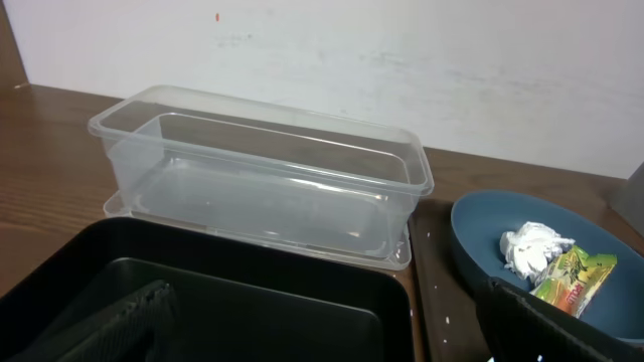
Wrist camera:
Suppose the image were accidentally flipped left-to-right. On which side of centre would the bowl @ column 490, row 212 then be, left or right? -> Left.
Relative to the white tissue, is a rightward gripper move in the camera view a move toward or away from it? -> Toward.
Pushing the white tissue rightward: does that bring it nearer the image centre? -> No.
